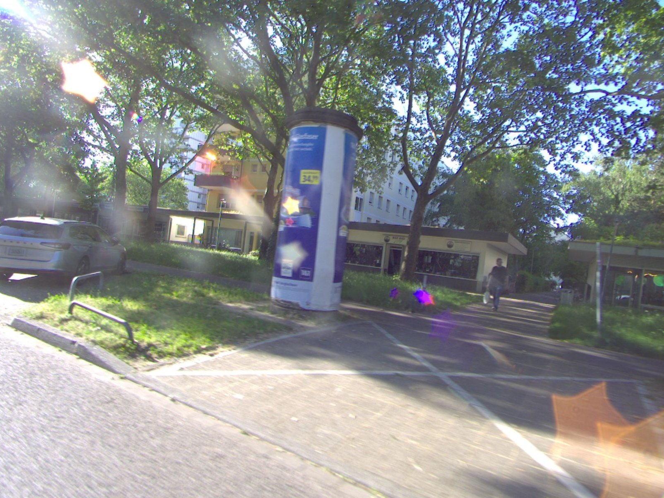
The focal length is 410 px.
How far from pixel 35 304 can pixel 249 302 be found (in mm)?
3990

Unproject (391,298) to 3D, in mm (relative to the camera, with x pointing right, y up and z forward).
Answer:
(1680, -1350, 11553)

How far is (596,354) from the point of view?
7704 millimetres

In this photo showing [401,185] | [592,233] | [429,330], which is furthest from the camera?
[401,185]

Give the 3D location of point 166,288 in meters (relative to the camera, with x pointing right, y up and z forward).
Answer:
(-4.21, -0.96, 10.49)

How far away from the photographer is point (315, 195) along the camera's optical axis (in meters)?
8.01

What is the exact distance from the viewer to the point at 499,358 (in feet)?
21.5

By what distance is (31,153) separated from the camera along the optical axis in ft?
95.8

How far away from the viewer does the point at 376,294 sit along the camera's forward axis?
12.3 m

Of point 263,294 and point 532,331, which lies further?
point 263,294

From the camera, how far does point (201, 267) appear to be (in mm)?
16004

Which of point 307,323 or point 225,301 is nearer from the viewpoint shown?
point 307,323

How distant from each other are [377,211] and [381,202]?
161cm

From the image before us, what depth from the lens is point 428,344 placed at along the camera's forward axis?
23.2 feet

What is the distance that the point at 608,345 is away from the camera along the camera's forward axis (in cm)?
832

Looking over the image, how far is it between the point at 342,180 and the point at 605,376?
5.51 metres

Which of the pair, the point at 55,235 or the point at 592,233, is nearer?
the point at 55,235

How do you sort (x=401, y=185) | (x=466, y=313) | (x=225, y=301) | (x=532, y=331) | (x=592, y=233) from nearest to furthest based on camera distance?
(x=225, y=301) < (x=532, y=331) < (x=466, y=313) < (x=592, y=233) < (x=401, y=185)

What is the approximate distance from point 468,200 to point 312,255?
33.3 m

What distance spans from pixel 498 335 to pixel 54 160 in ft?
126

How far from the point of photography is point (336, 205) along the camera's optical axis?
26.9 feet

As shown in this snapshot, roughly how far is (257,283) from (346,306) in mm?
4203

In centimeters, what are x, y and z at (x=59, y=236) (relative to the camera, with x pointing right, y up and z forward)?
(-600, 27, 913)
